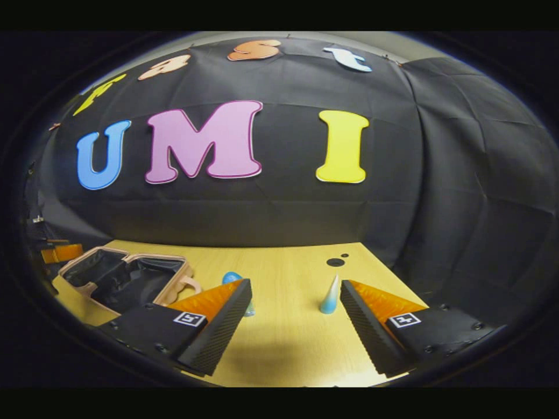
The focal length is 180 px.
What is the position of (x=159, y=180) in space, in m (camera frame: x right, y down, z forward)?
(-0.391, -0.118, 0.454)

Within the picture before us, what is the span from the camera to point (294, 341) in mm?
211

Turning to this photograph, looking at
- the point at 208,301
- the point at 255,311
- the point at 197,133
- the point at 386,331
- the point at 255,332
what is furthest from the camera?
the point at 197,133

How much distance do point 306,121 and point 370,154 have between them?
227 mm

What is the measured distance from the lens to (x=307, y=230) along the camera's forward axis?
57.8 cm

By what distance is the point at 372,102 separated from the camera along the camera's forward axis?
39.0cm

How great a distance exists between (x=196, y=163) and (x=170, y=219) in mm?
251

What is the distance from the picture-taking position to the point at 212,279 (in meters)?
0.413

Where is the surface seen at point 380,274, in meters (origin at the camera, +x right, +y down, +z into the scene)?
(0.276, 0.200, 0.392)

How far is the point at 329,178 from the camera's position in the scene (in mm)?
500

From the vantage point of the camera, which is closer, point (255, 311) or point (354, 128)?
point (255, 311)

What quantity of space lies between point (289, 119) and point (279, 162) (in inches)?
5.73

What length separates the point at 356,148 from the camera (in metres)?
0.459

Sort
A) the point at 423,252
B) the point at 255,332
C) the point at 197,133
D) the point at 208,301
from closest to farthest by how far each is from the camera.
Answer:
the point at 208,301 < the point at 255,332 < the point at 197,133 < the point at 423,252

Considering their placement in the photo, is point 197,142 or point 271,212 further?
point 271,212

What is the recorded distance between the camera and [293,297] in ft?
1.132

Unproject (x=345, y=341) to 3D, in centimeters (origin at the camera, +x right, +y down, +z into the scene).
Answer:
(10.7, 25.3, 19.4)

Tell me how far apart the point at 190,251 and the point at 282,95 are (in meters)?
0.659

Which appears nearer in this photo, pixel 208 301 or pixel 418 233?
pixel 208 301

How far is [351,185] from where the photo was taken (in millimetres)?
511

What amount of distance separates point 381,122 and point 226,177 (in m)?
0.523

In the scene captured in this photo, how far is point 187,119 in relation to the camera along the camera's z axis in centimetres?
38.2

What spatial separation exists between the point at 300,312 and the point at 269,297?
8.4 cm
